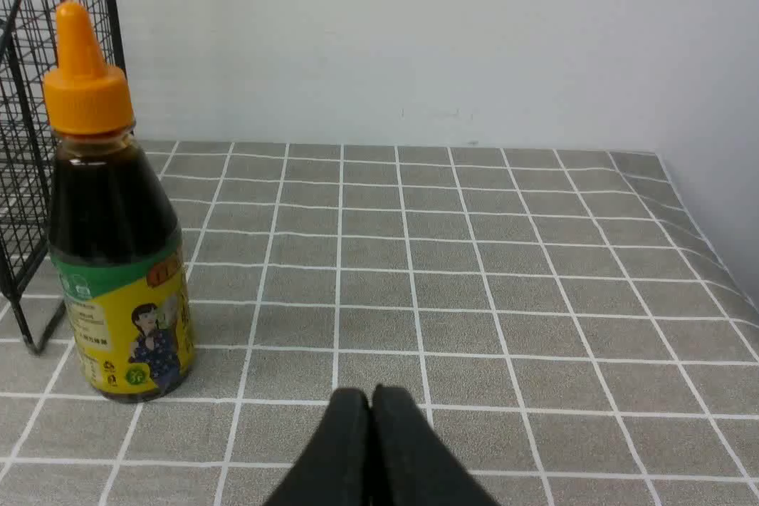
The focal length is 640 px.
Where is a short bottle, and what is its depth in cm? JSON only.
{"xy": [114, 264], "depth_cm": 27.0}
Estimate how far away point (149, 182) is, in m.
0.272
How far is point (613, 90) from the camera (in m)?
0.572
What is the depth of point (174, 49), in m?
0.541
